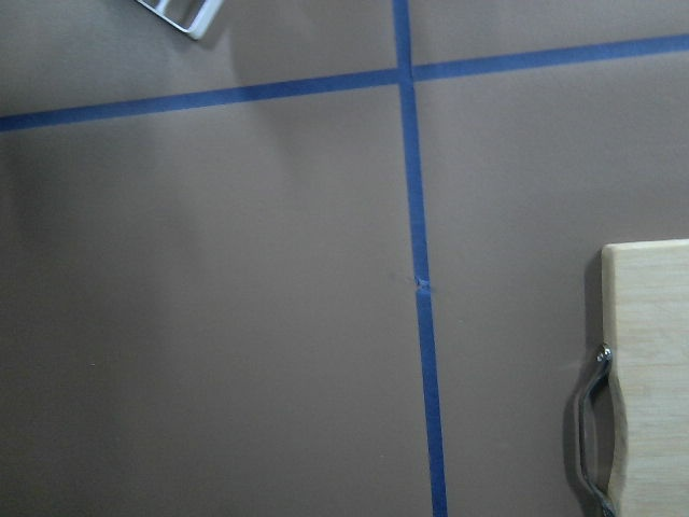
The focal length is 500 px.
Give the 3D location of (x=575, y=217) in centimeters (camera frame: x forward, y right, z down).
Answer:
(31.0, 14.3, -2.8)

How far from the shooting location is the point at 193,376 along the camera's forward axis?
34.3 cm

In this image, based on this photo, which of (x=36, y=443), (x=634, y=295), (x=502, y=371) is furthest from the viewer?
(x=36, y=443)

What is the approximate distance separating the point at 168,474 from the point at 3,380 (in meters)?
0.137

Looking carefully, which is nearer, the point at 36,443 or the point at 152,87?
the point at 152,87

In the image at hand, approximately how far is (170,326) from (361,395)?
137 millimetres

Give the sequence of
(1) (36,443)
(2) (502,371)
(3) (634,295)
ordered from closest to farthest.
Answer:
(3) (634,295)
(2) (502,371)
(1) (36,443)

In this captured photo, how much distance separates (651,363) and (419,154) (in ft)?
0.616

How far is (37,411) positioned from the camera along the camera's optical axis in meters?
0.356

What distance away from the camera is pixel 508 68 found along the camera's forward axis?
30.6cm

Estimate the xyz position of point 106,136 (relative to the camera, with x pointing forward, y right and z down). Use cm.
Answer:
(33.4, -16.0, -8.4)

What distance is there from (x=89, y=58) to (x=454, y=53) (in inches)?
9.36

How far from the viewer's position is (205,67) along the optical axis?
0.324 m

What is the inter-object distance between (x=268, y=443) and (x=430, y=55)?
0.274 metres

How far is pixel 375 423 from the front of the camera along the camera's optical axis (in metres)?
0.334

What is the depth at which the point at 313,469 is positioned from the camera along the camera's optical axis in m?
0.341

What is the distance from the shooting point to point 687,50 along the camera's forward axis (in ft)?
0.970

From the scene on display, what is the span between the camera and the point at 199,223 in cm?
33.4

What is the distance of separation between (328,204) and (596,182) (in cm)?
16.6

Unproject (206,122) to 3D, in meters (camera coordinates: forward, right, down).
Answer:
(0.327, -0.091, -0.091)

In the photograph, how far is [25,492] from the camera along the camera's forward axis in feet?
1.189

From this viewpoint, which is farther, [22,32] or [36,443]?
[36,443]

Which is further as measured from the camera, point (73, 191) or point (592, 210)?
point (73, 191)
